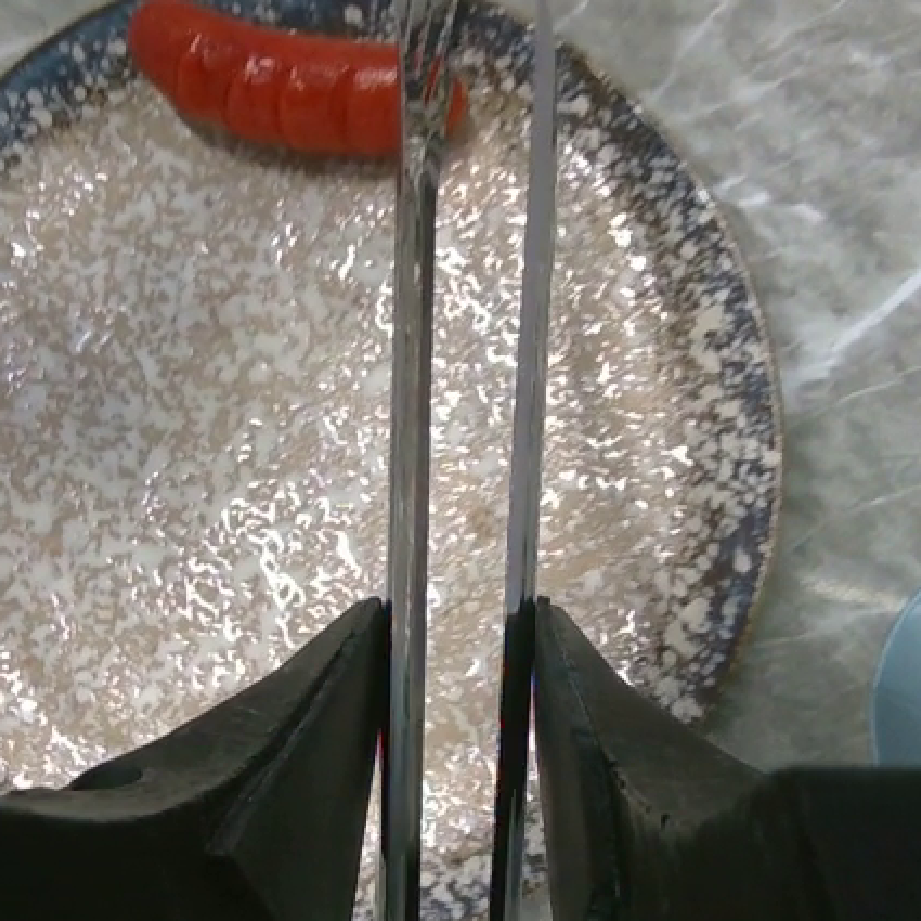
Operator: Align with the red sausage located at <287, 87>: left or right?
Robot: Left
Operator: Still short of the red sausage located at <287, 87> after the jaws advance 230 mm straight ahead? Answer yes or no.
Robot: No
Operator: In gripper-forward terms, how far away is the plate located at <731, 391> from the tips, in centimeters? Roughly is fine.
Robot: Approx. 8 cm
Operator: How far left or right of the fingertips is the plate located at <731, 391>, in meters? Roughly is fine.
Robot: 0.07 m right
